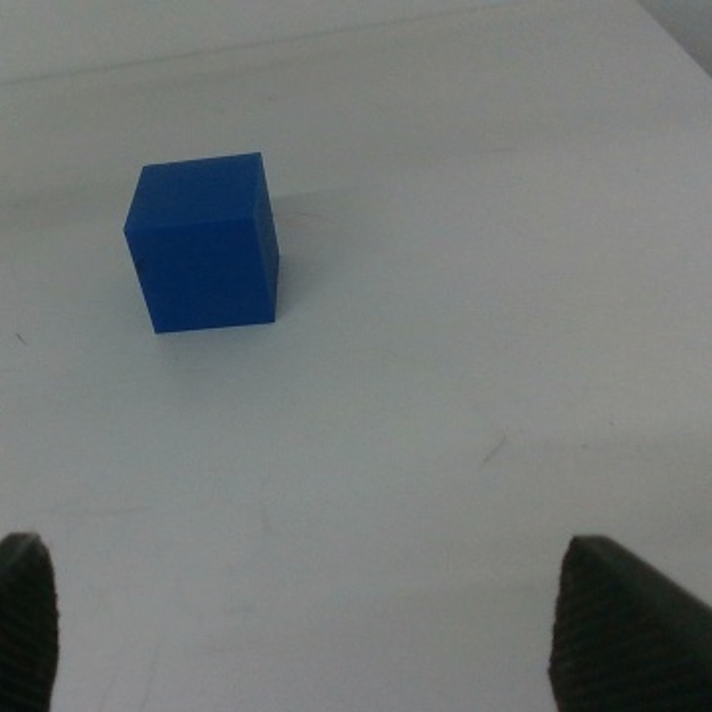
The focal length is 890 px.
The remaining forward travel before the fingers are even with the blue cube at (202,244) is 9.1 inches.
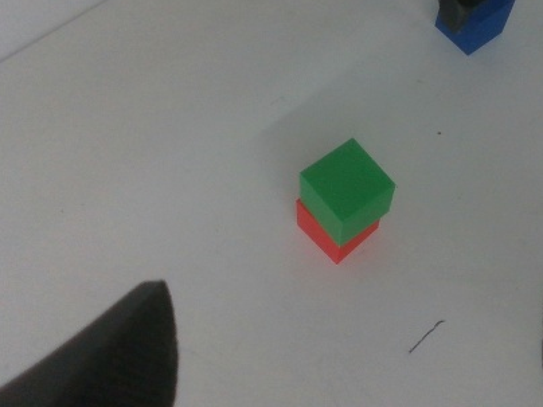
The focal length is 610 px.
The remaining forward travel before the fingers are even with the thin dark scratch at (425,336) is 11.9 inches.
